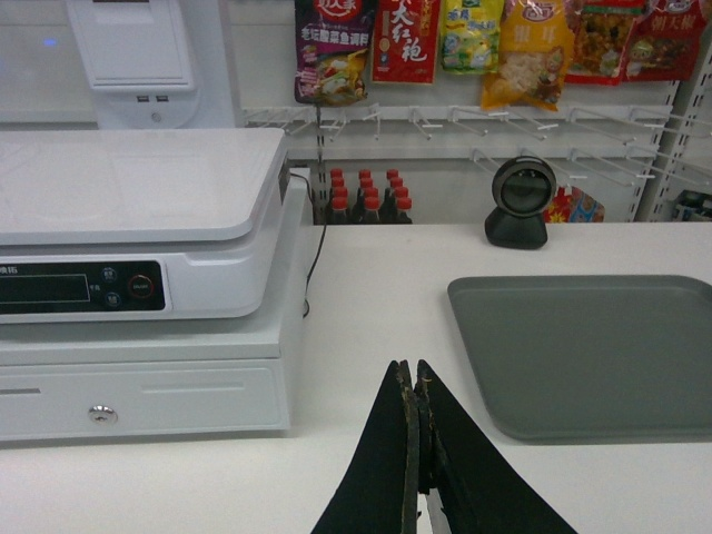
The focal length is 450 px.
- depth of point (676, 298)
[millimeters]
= 575
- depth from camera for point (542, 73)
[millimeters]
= 1018
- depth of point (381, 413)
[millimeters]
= 81
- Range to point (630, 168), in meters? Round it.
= 1.20
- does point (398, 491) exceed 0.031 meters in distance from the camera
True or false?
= true
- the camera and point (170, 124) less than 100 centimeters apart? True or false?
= true
